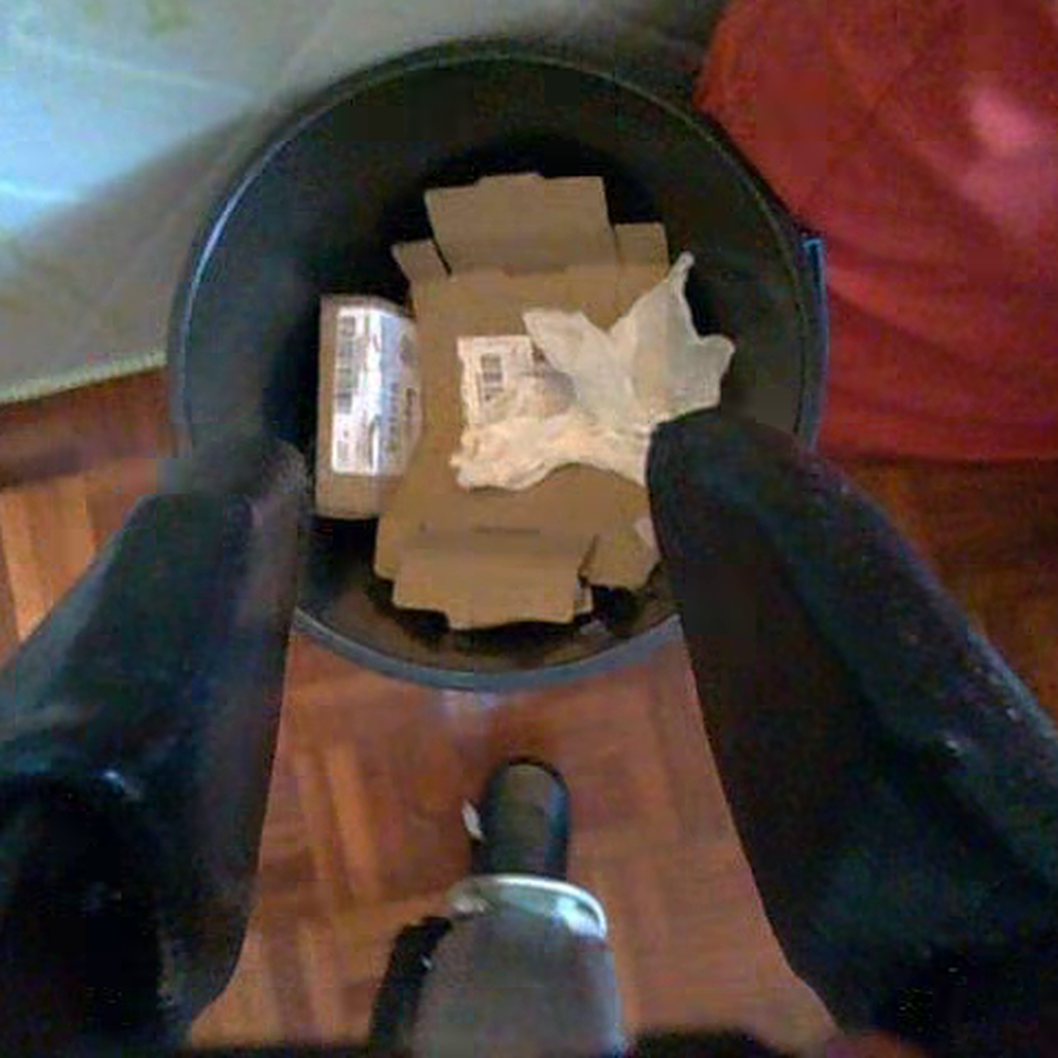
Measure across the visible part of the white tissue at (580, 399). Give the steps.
Actual size ~ 16.0 cm
Edge pixels: (461, 443), (732, 344)
Size in pixels = sqrt((732 - 461)**2 + (443 - 344)**2) = 289 px
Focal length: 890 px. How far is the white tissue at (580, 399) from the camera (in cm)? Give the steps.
Distance from the camera = focal length * actual size / size in pixels = 890 * 16.0 / 289 = 49.3 cm
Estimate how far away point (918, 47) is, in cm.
27.1
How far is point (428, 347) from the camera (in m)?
0.522
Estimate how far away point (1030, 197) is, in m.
0.325
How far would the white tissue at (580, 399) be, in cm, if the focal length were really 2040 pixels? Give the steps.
Distance from the camera = focal length * actual size / size in pixels = 2040 * 16.0 / 289 = 112.9 cm
